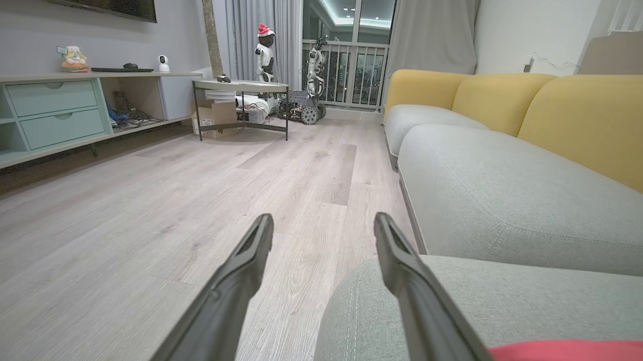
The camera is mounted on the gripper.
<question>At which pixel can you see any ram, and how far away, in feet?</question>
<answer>Not in frame</answer>
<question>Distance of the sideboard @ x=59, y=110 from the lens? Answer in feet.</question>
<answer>About 3.9 ft</answer>
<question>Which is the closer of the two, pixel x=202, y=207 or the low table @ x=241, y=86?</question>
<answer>Pixel x=202, y=207</answer>
